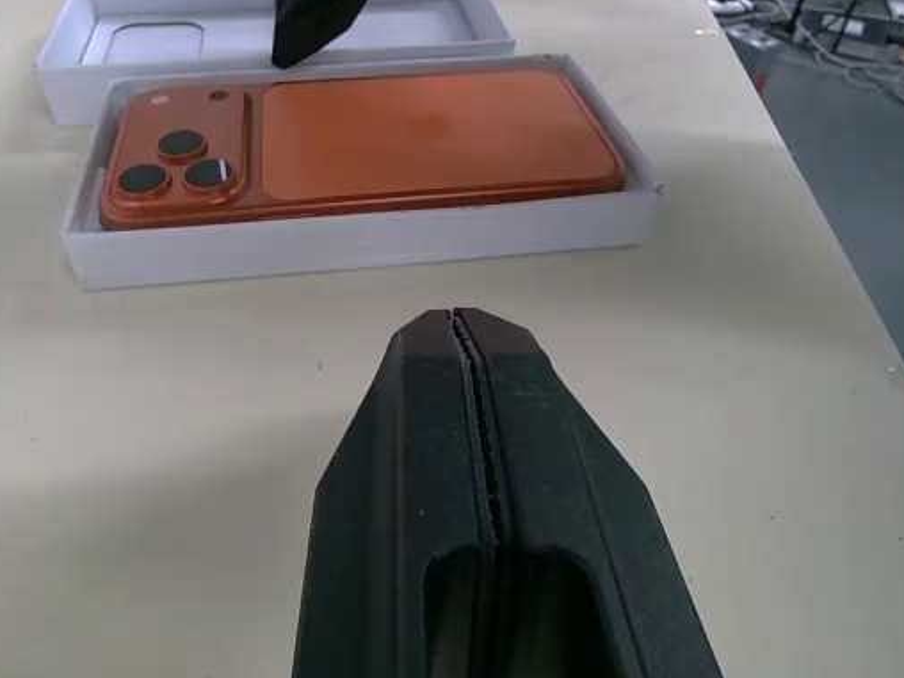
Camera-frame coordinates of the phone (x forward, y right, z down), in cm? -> (21.6, -5.6, -3.5)
